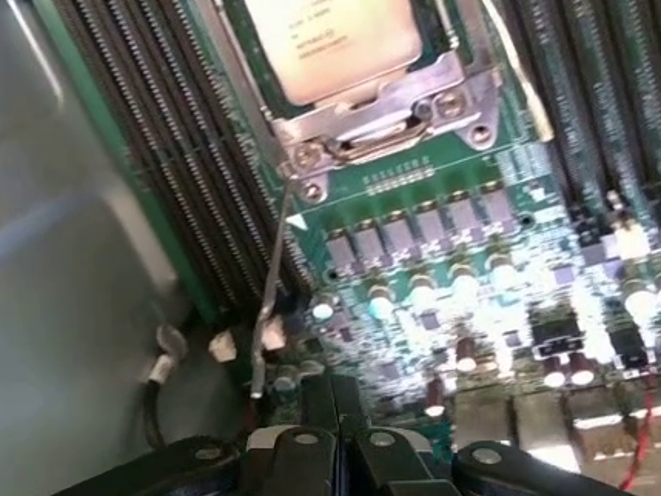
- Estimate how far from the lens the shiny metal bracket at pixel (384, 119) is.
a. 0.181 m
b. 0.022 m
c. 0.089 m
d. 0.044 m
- a. 0.181 m
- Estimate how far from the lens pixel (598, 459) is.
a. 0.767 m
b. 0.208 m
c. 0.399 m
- b. 0.208 m
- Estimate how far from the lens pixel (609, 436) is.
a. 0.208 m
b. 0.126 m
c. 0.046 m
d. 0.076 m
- a. 0.208 m
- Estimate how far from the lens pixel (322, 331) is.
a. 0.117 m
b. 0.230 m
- b. 0.230 m
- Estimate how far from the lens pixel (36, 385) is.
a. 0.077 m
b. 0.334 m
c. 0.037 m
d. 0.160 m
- d. 0.160 m
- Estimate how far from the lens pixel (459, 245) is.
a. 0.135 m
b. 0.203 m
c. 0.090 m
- b. 0.203 m
